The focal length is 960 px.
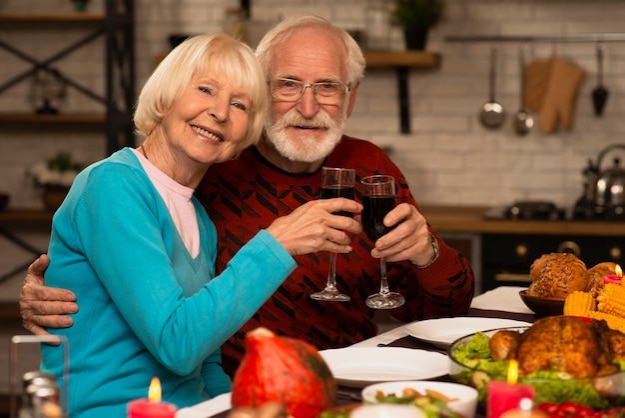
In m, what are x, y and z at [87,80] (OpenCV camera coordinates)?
(-1.25, -0.71, 5.32)

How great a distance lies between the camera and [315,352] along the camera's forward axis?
1.33m

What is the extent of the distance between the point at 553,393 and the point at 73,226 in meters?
1.03

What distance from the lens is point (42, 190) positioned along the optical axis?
532 centimetres

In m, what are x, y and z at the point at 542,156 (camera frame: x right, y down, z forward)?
(1.18, -0.27, 4.91)

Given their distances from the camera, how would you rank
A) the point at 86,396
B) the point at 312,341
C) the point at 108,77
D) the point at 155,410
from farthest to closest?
the point at 108,77, the point at 312,341, the point at 86,396, the point at 155,410

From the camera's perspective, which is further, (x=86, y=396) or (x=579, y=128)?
(x=579, y=128)

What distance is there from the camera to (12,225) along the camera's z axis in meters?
5.30

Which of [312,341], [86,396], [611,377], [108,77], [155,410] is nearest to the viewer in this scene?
[155,410]

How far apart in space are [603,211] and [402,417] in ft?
11.3

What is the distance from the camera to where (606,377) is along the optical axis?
4.46ft

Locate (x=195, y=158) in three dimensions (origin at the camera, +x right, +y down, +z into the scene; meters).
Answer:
(-0.25, -0.11, 2.07)

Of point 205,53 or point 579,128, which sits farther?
point 579,128

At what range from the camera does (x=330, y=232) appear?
1.98 meters

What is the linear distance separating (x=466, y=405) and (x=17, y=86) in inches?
177

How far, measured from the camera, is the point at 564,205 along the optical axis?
16.1 ft

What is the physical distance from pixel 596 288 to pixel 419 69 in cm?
302

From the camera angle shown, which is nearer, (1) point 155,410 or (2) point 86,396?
(1) point 155,410

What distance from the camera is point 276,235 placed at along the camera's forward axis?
187 cm

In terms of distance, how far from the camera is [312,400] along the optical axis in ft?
4.20

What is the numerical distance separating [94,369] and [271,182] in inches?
32.9

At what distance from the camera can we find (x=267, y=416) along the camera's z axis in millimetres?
1119

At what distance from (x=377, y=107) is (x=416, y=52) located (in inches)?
17.3
